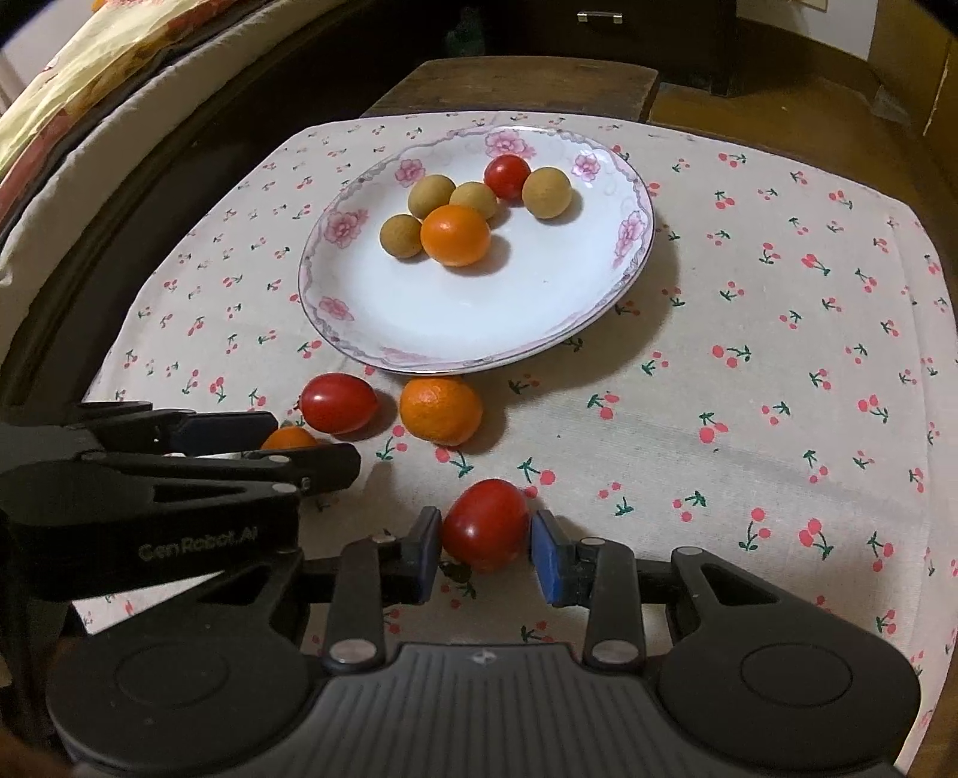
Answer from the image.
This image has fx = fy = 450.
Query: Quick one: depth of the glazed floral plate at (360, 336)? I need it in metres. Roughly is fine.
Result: The glazed floral plate at (360, 336) has a depth from the camera of 0.20 metres.
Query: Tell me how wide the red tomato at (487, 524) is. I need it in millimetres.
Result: From the image, the width of the red tomato at (487, 524) is estimated at 28 millimetres.
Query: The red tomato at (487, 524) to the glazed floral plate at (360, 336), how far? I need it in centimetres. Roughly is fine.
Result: distance from the red tomato at (487, 524) to the glazed floral plate at (360, 336) is roughly 11 centimetres
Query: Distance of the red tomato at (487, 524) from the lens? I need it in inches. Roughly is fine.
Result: Seen from the camera, the red tomato at (487, 524) lies at a depth of 5 inches.
